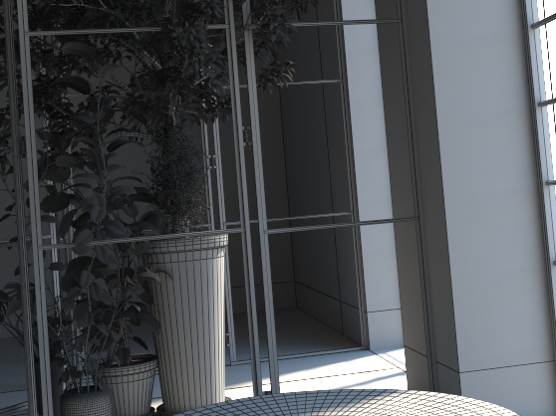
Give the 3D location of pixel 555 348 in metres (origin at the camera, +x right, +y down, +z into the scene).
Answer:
(1.47, 0.74, 4.65)

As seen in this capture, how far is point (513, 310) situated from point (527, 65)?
1.31m

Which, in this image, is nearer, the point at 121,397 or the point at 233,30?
the point at 233,30

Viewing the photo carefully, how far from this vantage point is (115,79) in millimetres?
5553

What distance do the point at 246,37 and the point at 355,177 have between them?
107 inches

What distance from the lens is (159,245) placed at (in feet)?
17.9

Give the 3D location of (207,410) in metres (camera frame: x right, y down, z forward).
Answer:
(-0.31, 0.89, 3.98)

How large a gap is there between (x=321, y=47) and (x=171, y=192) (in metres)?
3.20

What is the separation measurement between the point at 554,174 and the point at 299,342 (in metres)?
3.96

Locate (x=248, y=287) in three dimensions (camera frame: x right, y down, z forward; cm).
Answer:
(-16, 42, 481)

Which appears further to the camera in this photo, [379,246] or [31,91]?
[379,246]

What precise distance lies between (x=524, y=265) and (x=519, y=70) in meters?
1.04

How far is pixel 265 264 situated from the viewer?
190 inches

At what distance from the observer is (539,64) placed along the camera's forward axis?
15.0 feet

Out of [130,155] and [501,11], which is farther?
[130,155]

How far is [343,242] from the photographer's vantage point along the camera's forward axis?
7.96 m

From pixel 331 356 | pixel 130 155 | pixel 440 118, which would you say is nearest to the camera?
pixel 440 118

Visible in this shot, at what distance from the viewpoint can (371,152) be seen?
7.32 metres

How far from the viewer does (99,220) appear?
4.50 metres

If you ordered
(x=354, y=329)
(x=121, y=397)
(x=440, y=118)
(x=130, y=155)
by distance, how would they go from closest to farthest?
(x=440, y=118) < (x=121, y=397) < (x=354, y=329) < (x=130, y=155)

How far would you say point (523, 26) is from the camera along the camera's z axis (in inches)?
183

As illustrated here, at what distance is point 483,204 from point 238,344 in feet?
13.5

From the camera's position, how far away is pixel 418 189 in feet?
16.2
